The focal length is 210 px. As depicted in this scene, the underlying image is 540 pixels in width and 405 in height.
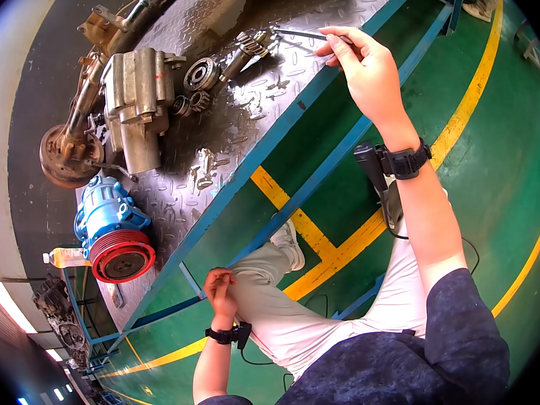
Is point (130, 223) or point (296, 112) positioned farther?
point (130, 223)

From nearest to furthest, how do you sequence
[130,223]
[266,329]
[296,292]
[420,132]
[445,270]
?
1. [445,270]
2. [130,223]
3. [266,329]
4. [420,132]
5. [296,292]

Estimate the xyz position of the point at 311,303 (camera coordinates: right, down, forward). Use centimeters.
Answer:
(20.3, 49.4, 91.4)

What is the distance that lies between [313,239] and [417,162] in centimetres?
77.4

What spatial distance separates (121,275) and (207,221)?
0.204m

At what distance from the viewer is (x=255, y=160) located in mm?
273

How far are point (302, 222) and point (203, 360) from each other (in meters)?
0.716

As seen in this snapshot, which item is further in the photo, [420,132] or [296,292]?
[296,292]

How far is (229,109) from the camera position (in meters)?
0.279

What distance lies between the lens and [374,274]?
816 millimetres

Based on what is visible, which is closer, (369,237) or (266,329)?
(266,329)

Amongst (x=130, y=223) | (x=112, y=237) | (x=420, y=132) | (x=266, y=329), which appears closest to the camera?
(x=112, y=237)

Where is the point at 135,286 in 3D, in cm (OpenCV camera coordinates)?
(-31.4, 20.4, 38.4)

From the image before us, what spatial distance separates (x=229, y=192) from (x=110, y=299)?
62.1 cm

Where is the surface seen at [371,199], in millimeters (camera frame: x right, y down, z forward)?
(427, -8, 803)

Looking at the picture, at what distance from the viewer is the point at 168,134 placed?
0.340 m

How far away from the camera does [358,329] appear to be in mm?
423

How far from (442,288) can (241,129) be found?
0.357m

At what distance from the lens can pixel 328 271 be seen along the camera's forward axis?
35.27 inches

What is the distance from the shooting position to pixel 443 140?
0.668 metres

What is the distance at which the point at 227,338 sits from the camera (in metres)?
0.387

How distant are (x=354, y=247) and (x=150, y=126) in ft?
2.855

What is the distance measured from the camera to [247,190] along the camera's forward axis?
1.098 metres
